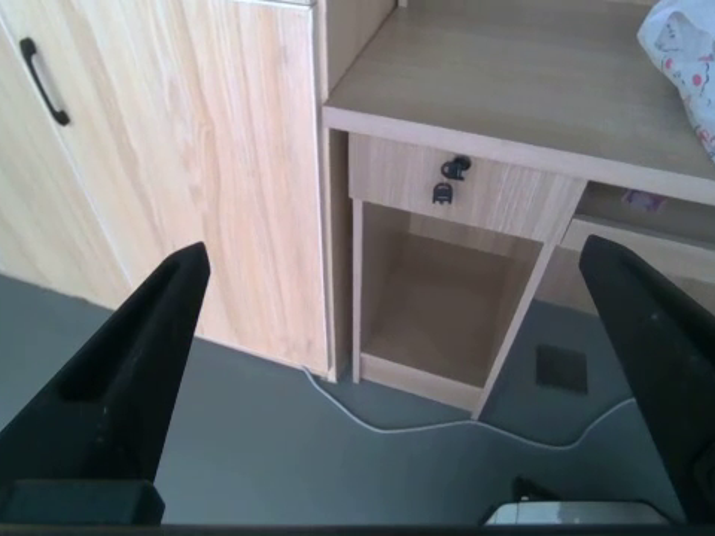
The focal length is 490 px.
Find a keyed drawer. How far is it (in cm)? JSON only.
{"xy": [504, 198], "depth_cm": 59.1}
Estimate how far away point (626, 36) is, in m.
0.683
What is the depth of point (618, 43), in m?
0.666
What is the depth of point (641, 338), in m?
0.104
